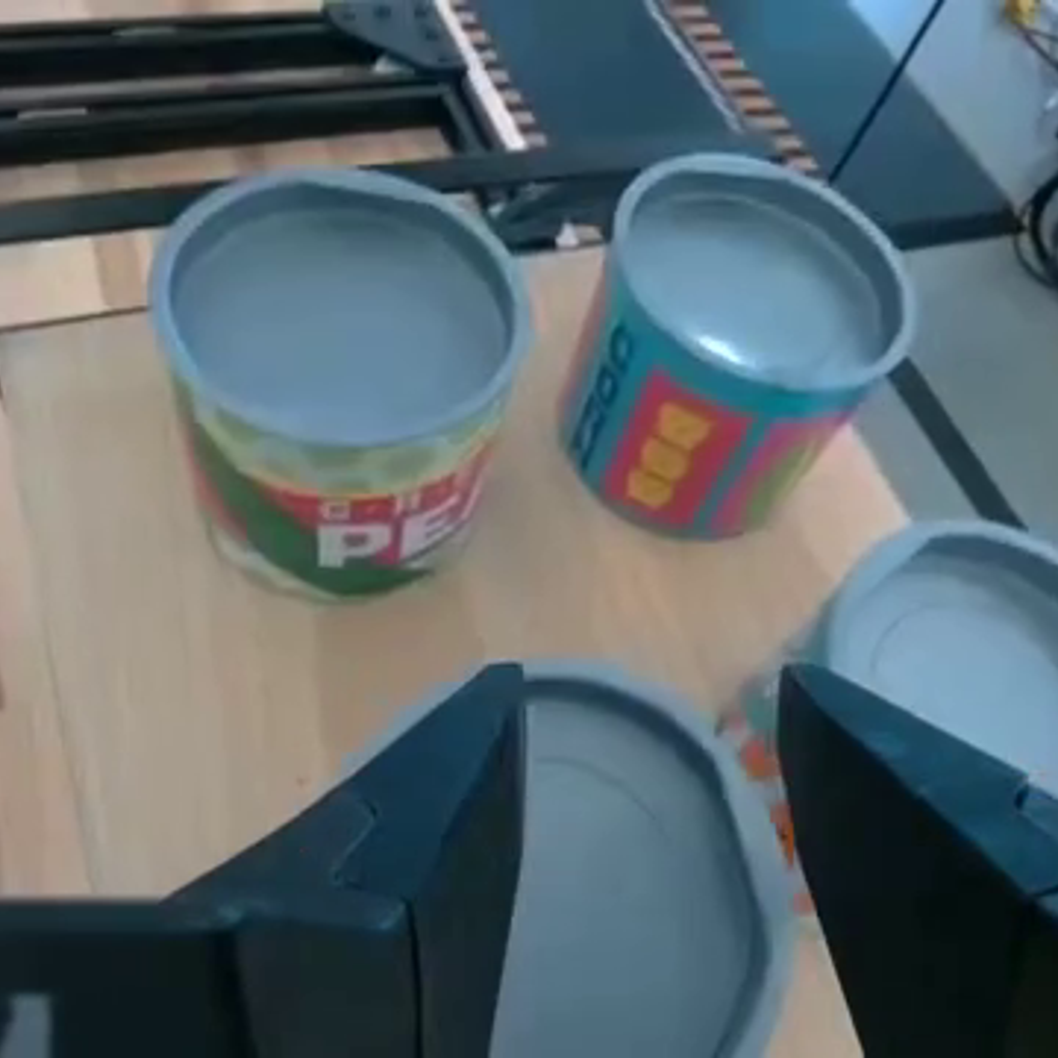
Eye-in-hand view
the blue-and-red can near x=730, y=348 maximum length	8.4 centimetres
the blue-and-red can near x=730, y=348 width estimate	5.8 centimetres
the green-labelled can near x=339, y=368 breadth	6.1 centimetres
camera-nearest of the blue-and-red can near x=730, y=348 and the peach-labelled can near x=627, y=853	the peach-labelled can
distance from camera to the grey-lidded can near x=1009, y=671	16.5 centimetres
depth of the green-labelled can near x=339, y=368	16.9 centimetres
